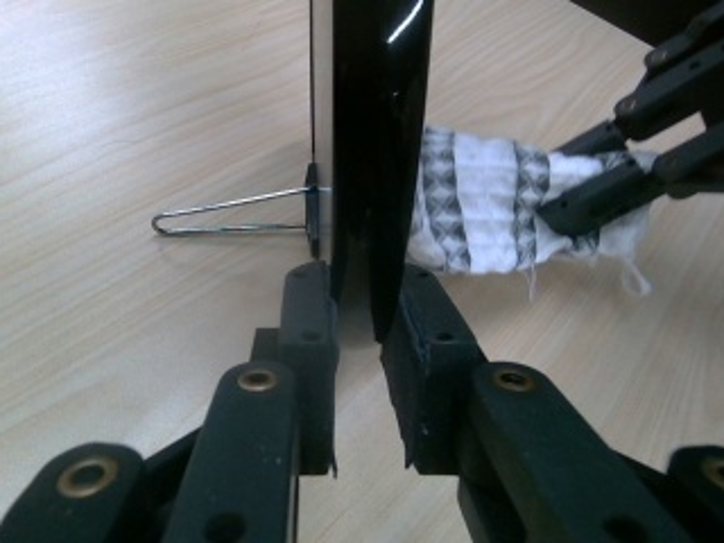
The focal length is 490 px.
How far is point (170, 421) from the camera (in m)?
0.179
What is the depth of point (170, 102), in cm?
27.8
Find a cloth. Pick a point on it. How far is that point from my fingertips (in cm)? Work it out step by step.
Where the fingertips would meet: pixel (349, 304), depth ≈ 11.4 cm
Cloth: pixel (489, 179), depth ≈ 20.2 cm
Forward = object depth − fingertip depth = 20.2 − 11.4 = 8.8 cm
Right of the fingertips ≈ 6.5 cm
Down from the fingertips ≈ -4.5 cm
Distance = √(forward² + right² + down²) = √(8.8² + 6.5² + (-4.5)²) = 11.8 cm
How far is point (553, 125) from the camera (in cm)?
33.5
